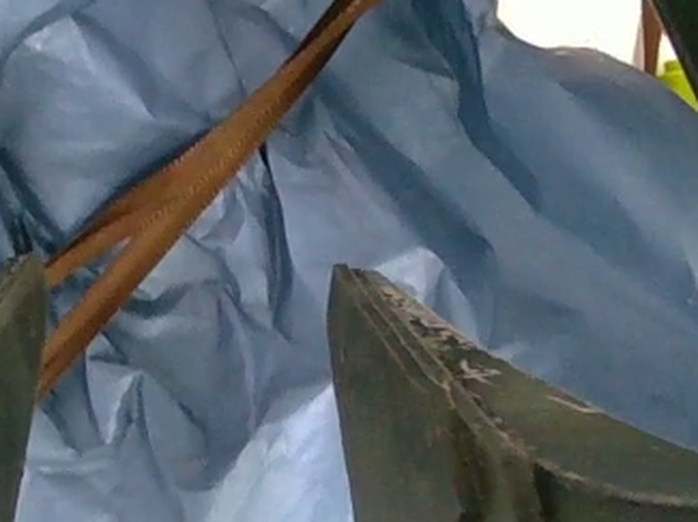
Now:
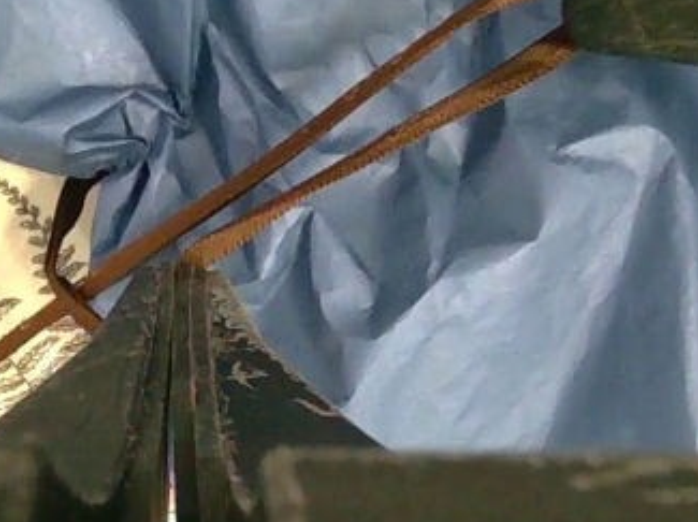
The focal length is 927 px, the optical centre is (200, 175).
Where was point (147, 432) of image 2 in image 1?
on the gripper
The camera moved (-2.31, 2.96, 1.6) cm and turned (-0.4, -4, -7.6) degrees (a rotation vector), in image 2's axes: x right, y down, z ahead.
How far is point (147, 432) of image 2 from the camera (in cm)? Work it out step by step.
In image 1: it moves with the camera, so can't triangulate
Depth by eye ≈ 8.0 cm
